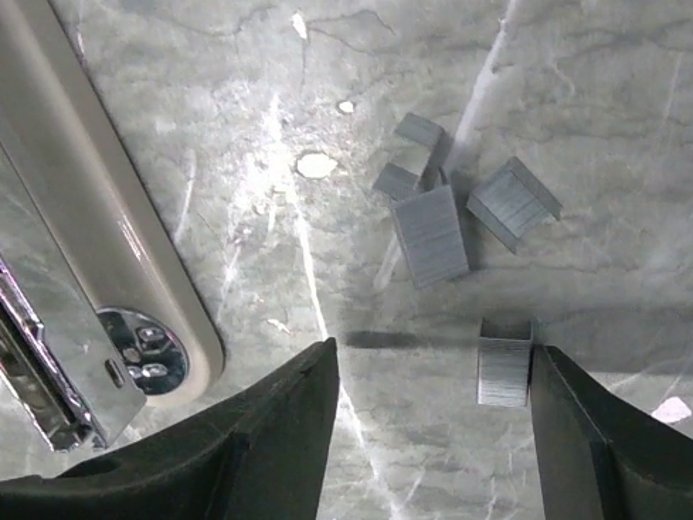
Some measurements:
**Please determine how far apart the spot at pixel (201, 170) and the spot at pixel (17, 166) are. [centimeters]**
Approximately 3.6 cm.

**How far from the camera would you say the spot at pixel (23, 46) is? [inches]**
It's about 5.3 in away.

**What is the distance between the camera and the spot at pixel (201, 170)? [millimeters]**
Close to 147 mm.

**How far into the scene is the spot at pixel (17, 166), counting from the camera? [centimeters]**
Depth: 14.2 cm.

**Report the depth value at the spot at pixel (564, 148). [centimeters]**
Looks like 12.0 cm.

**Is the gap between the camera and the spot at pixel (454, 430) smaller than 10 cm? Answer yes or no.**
no

